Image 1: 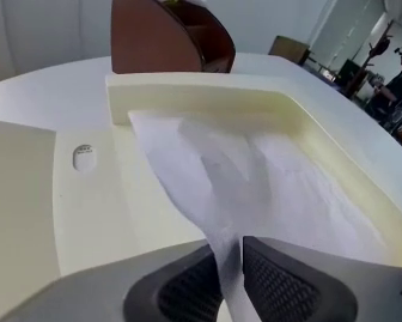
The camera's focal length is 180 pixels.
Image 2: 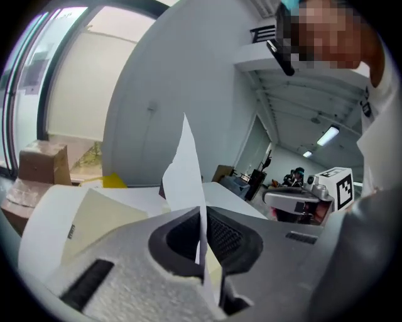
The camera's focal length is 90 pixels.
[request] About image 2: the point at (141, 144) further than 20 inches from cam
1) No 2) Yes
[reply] 2
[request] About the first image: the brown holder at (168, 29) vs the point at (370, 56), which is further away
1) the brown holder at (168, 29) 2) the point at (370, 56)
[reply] 2
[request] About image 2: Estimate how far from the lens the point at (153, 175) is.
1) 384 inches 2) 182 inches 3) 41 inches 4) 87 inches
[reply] 3
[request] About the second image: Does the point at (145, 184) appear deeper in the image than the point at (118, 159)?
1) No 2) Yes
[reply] 2
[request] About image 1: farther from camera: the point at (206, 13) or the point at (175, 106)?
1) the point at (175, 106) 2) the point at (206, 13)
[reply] 2
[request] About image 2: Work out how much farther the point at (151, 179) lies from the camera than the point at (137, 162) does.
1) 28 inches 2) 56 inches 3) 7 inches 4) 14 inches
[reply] 3
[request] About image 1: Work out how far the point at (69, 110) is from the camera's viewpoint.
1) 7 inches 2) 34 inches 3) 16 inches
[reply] 1
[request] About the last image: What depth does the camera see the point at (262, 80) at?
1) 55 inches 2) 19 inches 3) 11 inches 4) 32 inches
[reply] 1
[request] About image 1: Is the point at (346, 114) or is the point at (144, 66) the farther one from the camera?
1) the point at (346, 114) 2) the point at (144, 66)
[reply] 1
